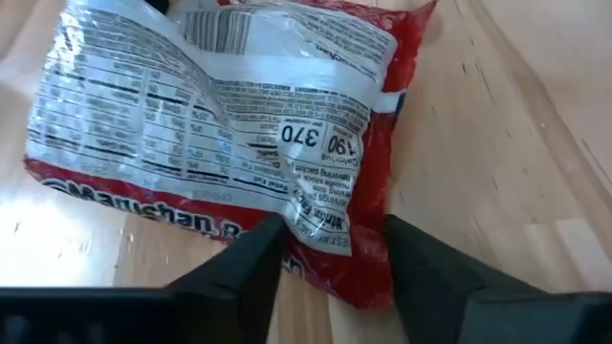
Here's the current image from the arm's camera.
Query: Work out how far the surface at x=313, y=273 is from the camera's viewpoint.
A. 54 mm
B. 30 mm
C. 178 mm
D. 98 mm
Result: D.
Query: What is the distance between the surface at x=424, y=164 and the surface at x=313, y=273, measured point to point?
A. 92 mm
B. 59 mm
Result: B.
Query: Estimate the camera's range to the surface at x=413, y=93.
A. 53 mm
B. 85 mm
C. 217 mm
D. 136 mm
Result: D.
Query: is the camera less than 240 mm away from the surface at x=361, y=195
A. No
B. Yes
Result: B.
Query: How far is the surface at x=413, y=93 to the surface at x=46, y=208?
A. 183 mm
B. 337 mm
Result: A.
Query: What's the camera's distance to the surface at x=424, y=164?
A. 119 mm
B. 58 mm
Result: A.
